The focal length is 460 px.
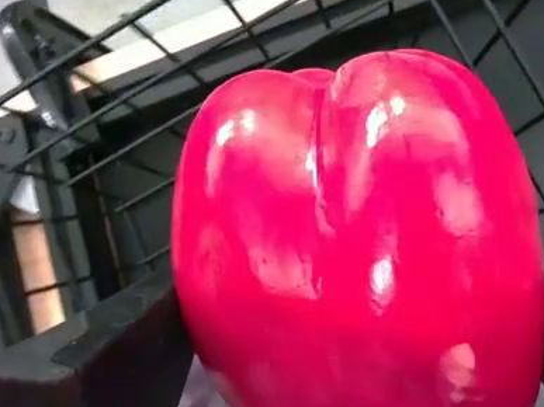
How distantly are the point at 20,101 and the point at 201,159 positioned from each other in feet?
0.58

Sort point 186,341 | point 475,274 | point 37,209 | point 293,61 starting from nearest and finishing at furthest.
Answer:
1. point 475,274
2. point 186,341
3. point 293,61
4. point 37,209

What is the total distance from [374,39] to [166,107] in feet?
0.32

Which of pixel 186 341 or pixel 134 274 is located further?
pixel 134 274

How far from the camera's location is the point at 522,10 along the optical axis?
0.18 meters

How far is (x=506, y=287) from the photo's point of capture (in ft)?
0.23

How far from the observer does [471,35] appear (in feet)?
0.61

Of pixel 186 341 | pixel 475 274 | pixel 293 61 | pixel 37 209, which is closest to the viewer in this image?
pixel 475 274

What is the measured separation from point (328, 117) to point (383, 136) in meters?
0.01

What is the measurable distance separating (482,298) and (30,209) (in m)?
0.21

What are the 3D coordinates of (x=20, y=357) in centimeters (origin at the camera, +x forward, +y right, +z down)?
(6.5, -3.3, 2.1)

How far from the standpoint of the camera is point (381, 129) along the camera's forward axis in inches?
2.80

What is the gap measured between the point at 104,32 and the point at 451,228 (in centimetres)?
10.6

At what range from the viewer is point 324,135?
0.08m

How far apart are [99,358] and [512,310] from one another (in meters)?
0.06

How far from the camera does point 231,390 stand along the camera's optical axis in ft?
0.29

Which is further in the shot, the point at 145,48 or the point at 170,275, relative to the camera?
the point at 145,48

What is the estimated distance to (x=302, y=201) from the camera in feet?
0.25

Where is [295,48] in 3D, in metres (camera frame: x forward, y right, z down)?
(0.194, 0.011, -0.066)

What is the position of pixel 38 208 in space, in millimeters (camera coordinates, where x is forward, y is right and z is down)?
(221, -107, 2)

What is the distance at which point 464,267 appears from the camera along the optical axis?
6.8 cm

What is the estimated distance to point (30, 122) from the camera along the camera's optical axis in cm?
21.9

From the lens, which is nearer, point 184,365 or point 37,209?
point 184,365
